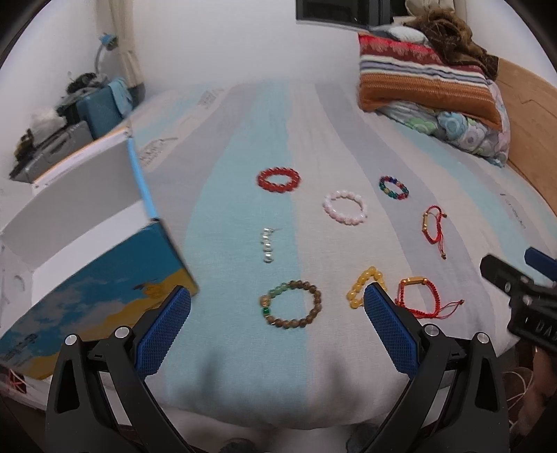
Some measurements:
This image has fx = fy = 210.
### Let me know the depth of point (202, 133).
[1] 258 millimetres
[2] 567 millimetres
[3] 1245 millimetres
2

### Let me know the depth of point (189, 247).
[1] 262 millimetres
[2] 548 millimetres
1

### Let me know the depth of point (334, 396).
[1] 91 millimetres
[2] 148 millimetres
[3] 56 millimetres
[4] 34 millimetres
2

